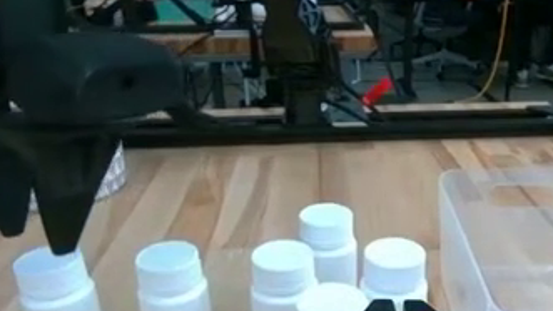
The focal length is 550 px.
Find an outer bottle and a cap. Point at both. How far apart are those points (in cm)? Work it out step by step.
Outer bottle: pixel (172, 286), depth ≈ 30.5 cm
Cap: pixel (284, 271), depth ≈ 30.2 cm
Difference in the image plane ≈ 6.4 cm
Depth difference = 30.5 - 30.2 = 0.3 cm
Total distance = √(difference in the image plane² + depth difference²) = √(6.4² + 0.3²) = 6.4 cm
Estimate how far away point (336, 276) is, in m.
0.360
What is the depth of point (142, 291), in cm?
31.0
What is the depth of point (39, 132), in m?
0.241
